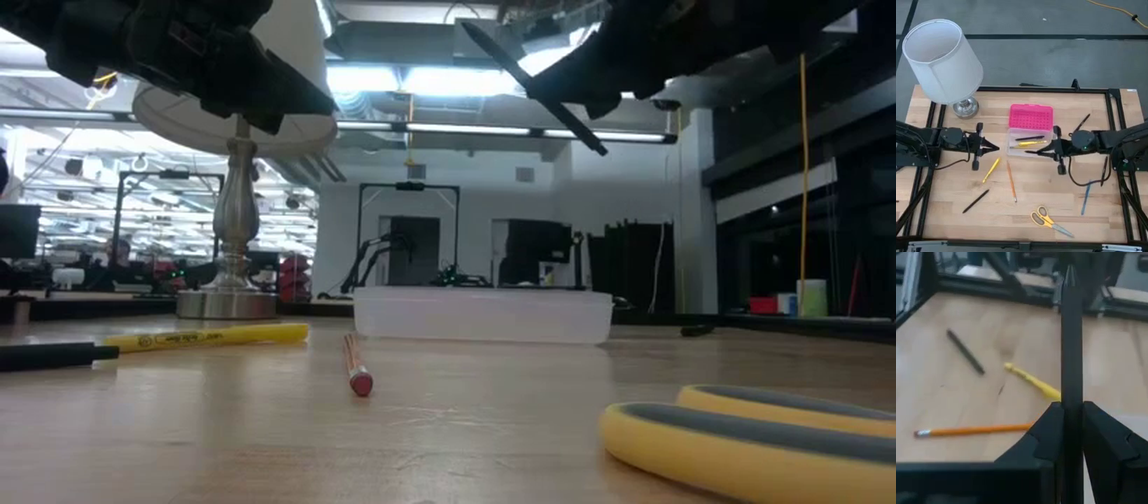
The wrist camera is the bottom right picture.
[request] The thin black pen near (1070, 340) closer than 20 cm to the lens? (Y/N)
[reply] Y
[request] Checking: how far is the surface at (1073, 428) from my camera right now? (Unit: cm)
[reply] roughly 9.8 cm
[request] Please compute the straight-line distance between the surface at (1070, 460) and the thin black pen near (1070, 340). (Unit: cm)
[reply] roughly 5.1 cm
